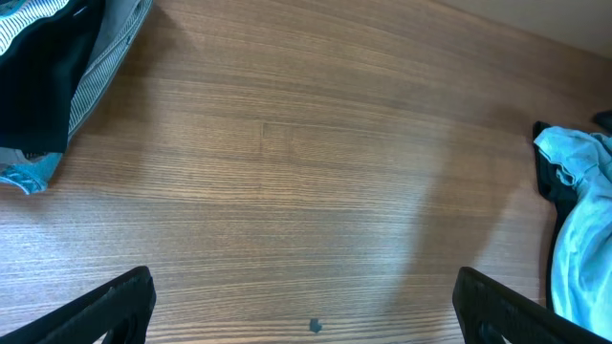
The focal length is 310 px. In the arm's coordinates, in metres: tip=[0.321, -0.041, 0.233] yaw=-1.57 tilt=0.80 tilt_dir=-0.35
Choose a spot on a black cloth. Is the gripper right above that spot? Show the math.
Black cloth: at (45, 57)
Spot straight below the gripper: (224, 269)
Error right in the picture ≈ -0.141 m
Error up in the picture ≈ 0.137 m
Picture right, in the arm's axes = (cos(yaw), sin(yaw)) = (cos(-1.57), sin(-1.57)) = (0.001, -1.000)
Picture up, in the arm's axes = (-sin(yaw), cos(yaw)) = (1.000, 0.001)
Move = error right × picture right + error up × picture up = -0.141 × (0.001, -1.000) + 0.137 × (1.000, 0.001) = (0.137, 0.141) m
Goal = tip + move = (0.321, -0.041) + (0.137, 0.141) = (0.458, 0.100) m
Length of the move = √(0.137² + 0.141²) = 0.197 m
Lined up (within 0.02 m)? 0.197 ≥ 0.02, so no
